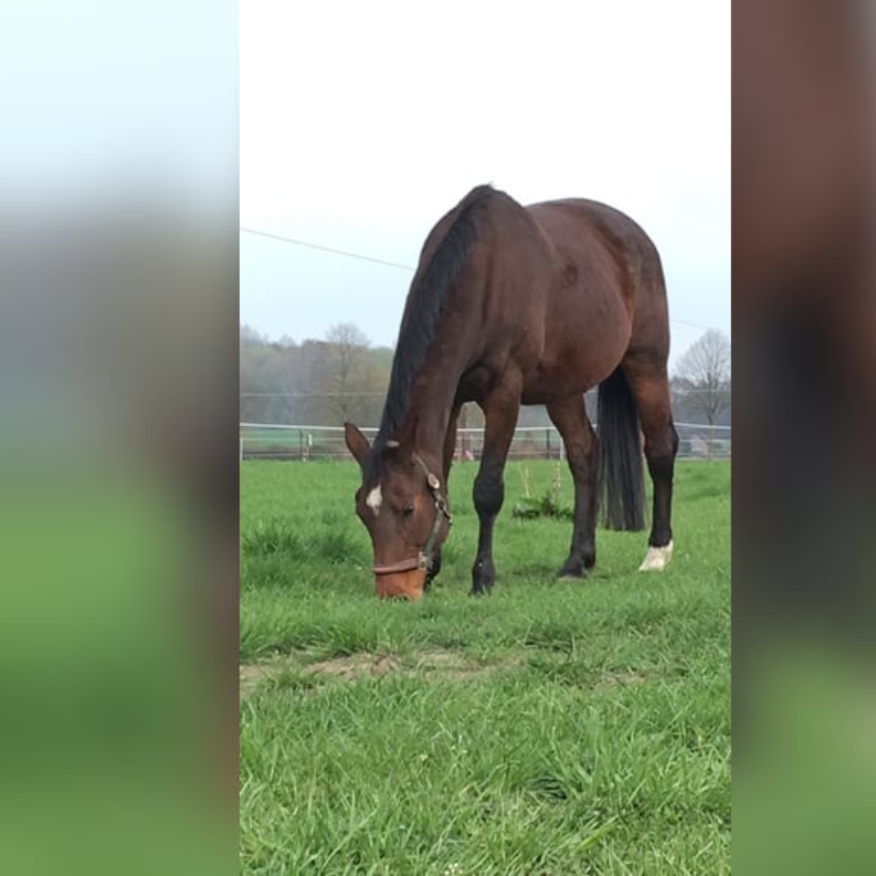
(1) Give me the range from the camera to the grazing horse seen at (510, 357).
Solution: roughly 461 centimetres
